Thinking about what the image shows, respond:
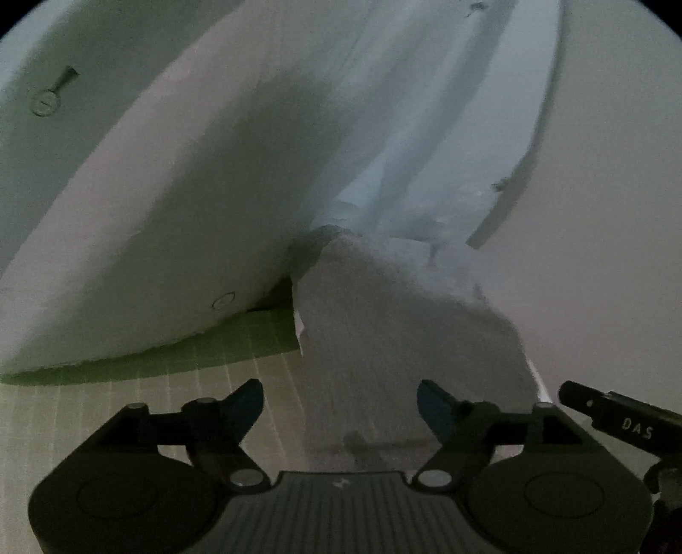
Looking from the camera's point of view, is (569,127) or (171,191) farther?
(569,127)

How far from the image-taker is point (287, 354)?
0.385 meters

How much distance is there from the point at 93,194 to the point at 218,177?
0.111 m

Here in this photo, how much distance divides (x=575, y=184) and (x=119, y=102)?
489 millimetres

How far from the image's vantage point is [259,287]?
34.3cm

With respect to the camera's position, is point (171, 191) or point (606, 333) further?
point (606, 333)

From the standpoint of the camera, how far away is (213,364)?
1.123 ft

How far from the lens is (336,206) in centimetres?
32.1

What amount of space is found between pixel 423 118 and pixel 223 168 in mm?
210

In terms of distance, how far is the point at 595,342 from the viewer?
0.295 m

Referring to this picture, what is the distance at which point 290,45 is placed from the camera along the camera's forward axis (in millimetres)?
177

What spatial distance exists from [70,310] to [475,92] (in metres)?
0.476

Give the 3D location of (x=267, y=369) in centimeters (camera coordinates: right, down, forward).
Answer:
(-8.4, 7.1, 35.9)

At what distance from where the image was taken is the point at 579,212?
303 mm

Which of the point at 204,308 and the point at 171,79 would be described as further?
the point at 204,308

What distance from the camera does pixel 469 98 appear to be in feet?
0.921

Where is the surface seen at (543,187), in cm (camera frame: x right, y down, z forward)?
(27.2, -16.1, 34.1)

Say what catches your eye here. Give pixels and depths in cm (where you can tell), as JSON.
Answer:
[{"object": "green gridded mat", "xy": [204, 384], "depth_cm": 32.0}, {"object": "pale garment", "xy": [384, 324]}]
